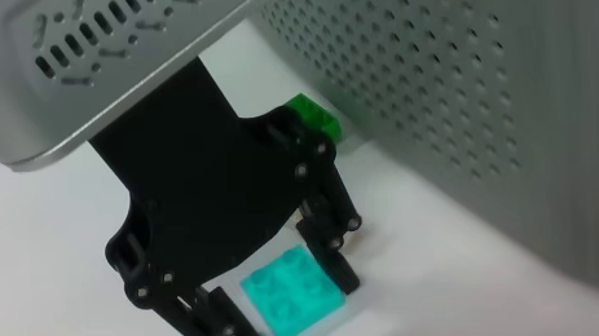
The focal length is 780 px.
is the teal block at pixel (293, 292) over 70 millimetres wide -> no
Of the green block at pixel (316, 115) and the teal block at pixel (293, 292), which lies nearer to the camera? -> the teal block
